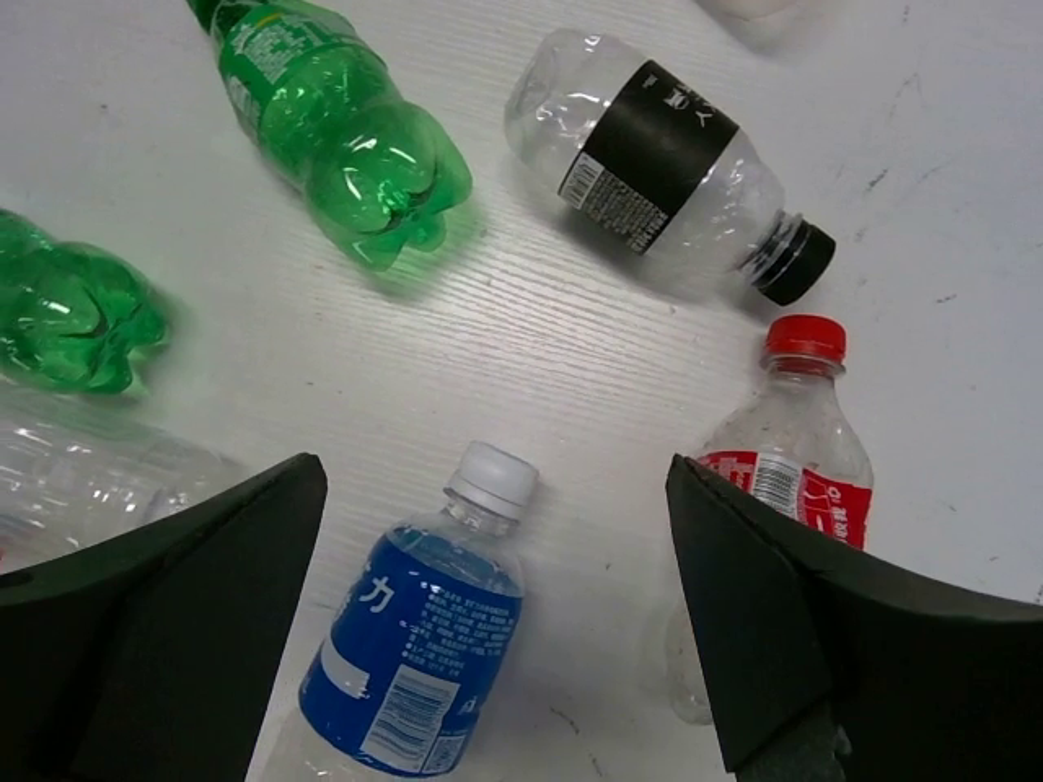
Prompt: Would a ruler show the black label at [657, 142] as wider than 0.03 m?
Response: Yes.

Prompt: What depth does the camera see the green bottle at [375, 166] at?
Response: 0.229 m.

